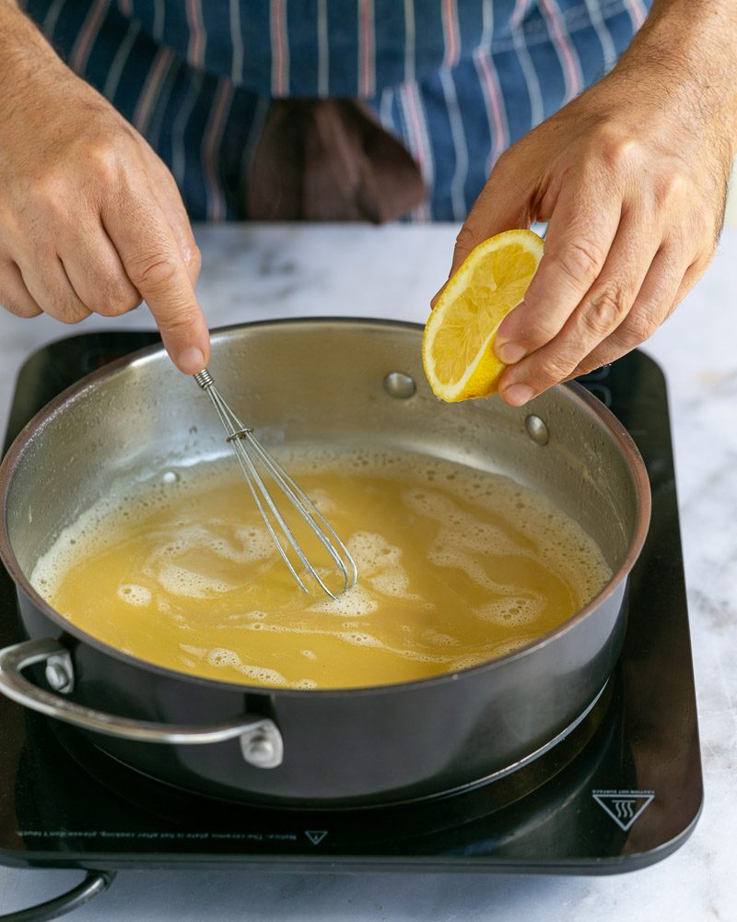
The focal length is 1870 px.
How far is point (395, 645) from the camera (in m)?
0.73
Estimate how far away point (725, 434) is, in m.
0.85
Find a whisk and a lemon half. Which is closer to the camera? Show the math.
Whisk: pixel (288, 488), depth ≈ 83.0 cm
Lemon half: pixel (477, 315), depth ≈ 73.1 cm
Comparison: 73.1 < 83.0
Closer: lemon half
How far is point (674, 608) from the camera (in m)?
0.73
